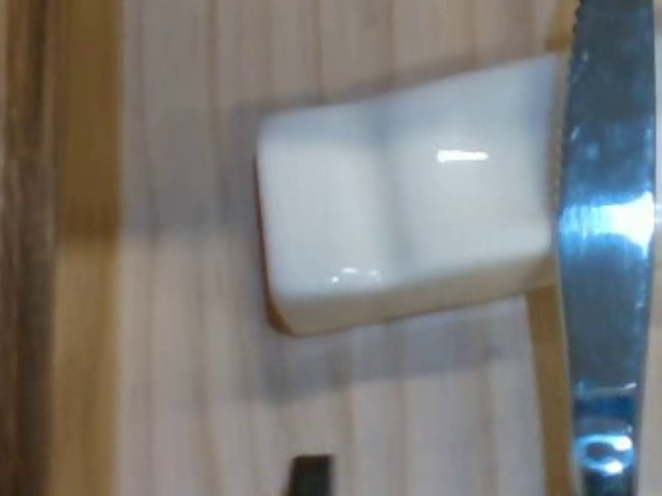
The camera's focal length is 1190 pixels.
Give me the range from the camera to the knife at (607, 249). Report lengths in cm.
21.7
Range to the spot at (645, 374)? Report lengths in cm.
21.7
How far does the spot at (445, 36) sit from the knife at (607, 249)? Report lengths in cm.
6.4
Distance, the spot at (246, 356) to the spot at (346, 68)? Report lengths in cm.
6.5
